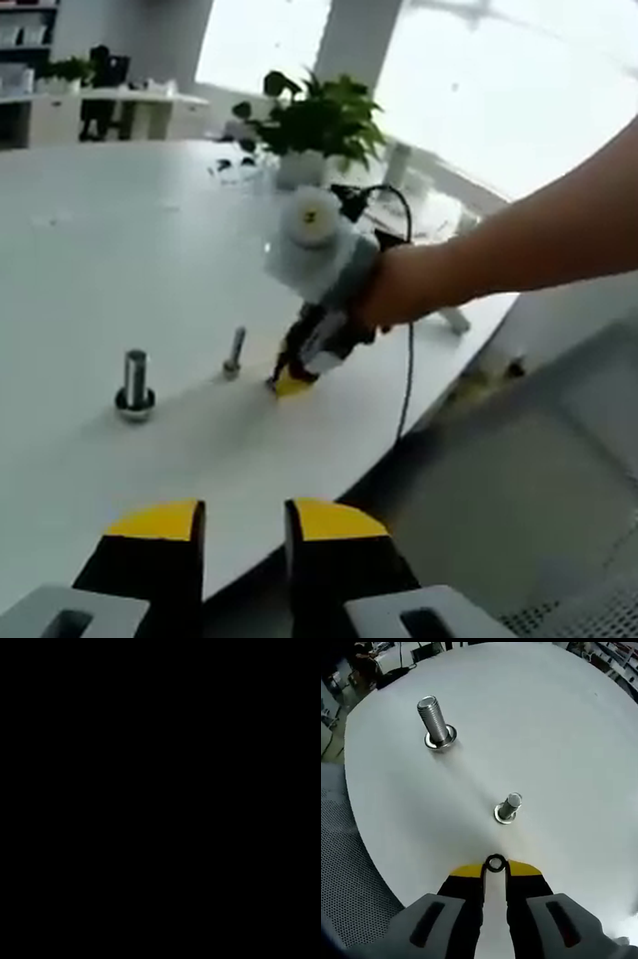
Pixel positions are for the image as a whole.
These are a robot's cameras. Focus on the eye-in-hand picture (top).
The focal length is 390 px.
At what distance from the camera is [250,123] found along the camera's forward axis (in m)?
0.95

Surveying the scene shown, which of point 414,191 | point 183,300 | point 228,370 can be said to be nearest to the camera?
point 228,370

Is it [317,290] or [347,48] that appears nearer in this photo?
[317,290]

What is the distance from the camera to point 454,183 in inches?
98.51

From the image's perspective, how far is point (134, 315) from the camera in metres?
0.41

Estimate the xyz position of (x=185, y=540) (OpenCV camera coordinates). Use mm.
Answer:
(-30, 53, 78)

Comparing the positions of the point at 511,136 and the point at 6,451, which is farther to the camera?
the point at 511,136

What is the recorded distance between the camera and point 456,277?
10.79 inches

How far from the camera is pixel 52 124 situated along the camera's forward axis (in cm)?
214.5

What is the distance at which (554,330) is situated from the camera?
7.110ft

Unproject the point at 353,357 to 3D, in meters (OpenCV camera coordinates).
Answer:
(0.045, 0.048, 0.492)

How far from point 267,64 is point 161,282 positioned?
364.2 centimetres

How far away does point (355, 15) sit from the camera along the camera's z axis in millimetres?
2321

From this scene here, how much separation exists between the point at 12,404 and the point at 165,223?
1.479ft

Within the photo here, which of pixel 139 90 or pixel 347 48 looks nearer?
pixel 347 48

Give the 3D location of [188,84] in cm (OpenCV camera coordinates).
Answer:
(-139.2, -280.4, 380.9)

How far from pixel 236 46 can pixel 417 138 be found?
2288 millimetres

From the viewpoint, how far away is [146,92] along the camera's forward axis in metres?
2.91

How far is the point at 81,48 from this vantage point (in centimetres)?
345.6

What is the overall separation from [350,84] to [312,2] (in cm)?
286.4

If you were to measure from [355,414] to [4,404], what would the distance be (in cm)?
34.9

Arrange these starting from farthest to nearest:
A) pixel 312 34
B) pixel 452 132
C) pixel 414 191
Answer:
pixel 312 34
pixel 452 132
pixel 414 191

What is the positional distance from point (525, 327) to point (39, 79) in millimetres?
4191
